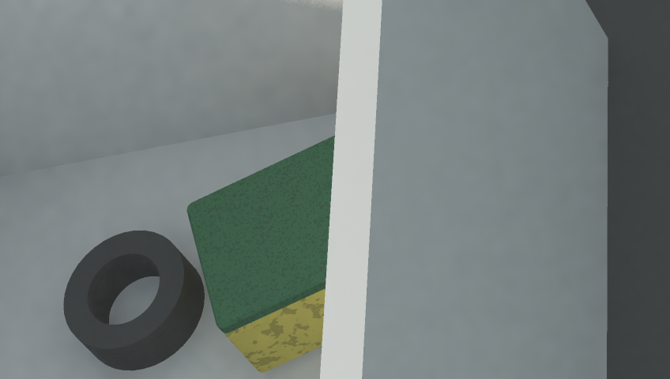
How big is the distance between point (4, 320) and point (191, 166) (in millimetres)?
99

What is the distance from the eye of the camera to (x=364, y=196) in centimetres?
86.4

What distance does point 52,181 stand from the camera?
121.3 centimetres

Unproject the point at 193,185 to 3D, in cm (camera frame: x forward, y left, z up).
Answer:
(118.1, 5.8, 0.1)

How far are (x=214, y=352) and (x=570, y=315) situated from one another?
0.168 m

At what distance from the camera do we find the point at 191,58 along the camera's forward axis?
3.747 feet

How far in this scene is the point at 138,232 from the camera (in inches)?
45.46

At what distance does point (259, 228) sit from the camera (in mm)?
1104

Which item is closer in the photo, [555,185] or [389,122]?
[389,122]

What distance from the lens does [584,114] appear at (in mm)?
1089

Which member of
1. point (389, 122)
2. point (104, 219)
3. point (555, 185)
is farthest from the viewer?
point (104, 219)

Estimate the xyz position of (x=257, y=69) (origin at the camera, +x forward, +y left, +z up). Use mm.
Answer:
(1146, 31, 48)

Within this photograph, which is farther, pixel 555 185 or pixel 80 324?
pixel 80 324

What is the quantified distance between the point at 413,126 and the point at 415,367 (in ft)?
0.267

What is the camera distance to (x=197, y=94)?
1.164 m

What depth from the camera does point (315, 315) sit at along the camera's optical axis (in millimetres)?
1095

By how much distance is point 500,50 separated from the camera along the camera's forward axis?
1.005 m

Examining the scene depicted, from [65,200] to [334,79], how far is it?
134 millimetres

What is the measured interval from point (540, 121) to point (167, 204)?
0.206 m

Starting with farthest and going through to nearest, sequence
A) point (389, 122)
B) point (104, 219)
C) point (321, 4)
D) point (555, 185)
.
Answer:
point (104, 219), point (321, 4), point (555, 185), point (389, 122)

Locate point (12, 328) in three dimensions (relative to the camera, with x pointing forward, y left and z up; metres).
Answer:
(1.181, 0.132, -0.057)

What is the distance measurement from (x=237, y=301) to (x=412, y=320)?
0.221 m
